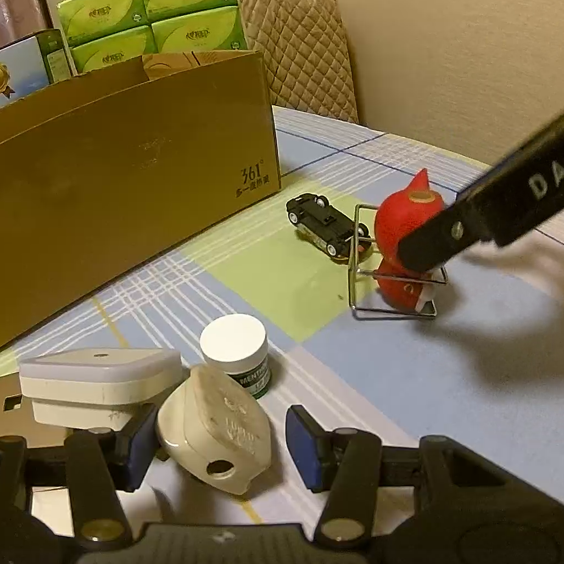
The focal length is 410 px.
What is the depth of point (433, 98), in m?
0.753
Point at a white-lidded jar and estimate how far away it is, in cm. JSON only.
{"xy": [232, 340], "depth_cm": 18.7}
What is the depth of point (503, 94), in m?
0.601
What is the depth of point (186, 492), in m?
0.166
